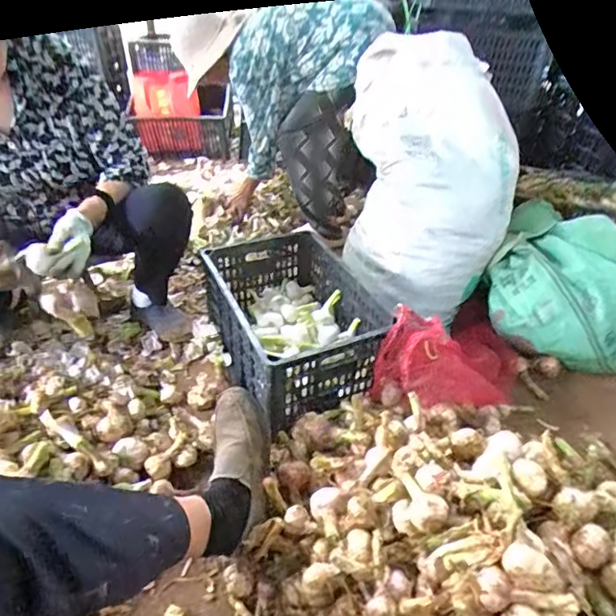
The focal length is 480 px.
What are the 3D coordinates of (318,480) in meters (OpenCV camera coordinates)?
(0.019, 0.296, 0.824)

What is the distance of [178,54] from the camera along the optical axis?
1.62 m

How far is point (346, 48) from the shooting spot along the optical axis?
4.242ft

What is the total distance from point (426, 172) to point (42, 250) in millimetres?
846

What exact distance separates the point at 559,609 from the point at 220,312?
83.1cm

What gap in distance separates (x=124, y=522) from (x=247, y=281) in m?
0.78

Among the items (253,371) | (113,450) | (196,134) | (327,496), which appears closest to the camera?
(327,496)

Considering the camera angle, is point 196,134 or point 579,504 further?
point 196,134

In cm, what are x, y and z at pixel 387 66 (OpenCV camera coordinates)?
(17.0, -51.9, 103.0)

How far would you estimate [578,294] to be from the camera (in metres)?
1.12

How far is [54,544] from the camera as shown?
0.45 metres

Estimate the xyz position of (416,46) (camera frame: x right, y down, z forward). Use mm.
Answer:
(225, -543, 994)

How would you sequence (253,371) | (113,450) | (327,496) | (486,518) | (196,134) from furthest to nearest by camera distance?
(196,134)
(253,371)
(113,450)
(327,496)
(486,518)

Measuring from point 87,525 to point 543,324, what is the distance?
1.02 metres

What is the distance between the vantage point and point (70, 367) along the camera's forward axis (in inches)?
42.01

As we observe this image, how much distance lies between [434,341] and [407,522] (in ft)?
1.17

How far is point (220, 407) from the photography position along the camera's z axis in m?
0.85

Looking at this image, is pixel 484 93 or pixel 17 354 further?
pixel 17 354

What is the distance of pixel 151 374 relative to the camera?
1.13m

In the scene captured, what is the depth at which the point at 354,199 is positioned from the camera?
6.248 feet

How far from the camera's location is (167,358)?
116.5 cm

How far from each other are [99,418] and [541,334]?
3.243ft

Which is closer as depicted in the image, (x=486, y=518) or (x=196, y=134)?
(x=486, y=518)
